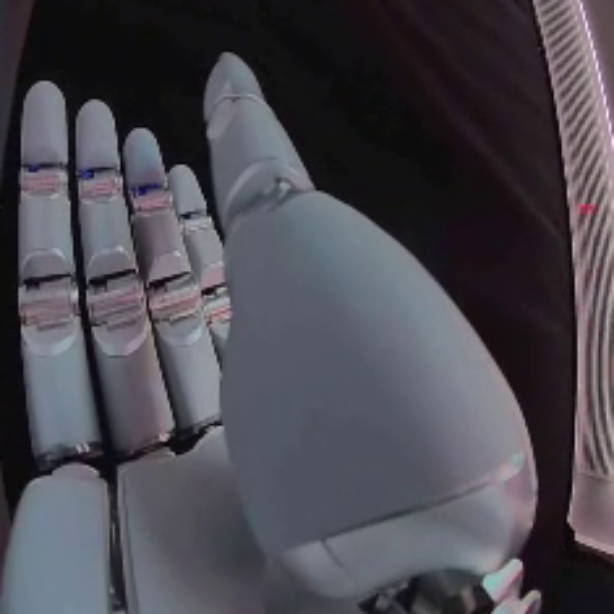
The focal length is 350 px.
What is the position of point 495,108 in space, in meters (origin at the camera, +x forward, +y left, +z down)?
(0.956, -0.615, -0.484)

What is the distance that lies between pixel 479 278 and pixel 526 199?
375 mm

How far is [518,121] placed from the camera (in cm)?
102.8

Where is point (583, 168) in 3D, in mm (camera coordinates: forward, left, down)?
(1135, -1147, -393)

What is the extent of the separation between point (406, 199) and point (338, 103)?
0.23 m

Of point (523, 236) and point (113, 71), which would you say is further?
point (523, 236)

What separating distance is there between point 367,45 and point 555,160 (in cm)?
96.5

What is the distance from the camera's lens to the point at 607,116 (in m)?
1.09

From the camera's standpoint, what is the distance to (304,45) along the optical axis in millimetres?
631

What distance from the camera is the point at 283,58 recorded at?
1.994 feet

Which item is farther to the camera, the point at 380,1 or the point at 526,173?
the point at 526,173

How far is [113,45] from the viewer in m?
0.46

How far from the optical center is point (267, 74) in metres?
0.59

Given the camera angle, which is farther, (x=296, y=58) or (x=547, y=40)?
(x=547, y=40)

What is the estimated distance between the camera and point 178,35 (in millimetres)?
508

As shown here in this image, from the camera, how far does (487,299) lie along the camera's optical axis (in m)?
0.90

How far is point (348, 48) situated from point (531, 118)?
0.85 metres

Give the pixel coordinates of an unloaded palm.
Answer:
(192, 570)
